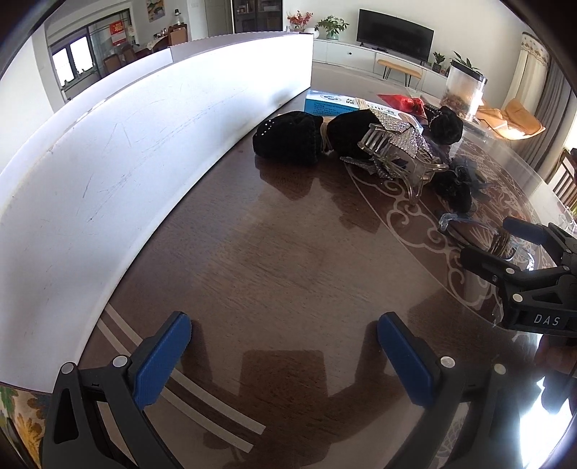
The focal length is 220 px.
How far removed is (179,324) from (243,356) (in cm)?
3.7

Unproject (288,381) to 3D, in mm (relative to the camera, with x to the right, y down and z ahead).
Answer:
(3, 67, 99)

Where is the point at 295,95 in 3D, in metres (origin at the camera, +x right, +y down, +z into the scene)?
(0.020, -0.227, 0.268)

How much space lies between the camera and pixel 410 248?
138 millimetres

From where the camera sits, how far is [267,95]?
0.205 metres

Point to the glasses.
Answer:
(469, 224)

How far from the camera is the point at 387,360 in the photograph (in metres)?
0.102

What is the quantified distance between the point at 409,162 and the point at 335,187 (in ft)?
0.205

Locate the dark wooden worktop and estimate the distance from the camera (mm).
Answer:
(288, 259), 135 mm

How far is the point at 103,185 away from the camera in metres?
0.091

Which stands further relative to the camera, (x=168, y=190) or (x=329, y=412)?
(x=168, y=190)

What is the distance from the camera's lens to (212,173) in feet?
0.580

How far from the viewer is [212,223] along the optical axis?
149 millimetres

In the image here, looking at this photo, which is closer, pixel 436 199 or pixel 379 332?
pixel 379 332

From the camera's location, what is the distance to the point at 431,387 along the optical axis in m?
0.053

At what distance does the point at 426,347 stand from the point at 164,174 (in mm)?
182

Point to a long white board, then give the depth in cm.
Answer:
(144, 151), 10.8 cm

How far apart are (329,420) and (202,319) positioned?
89 millimetres

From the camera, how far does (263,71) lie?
0.570 feet

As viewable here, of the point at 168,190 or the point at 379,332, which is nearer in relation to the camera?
the point at 379,332
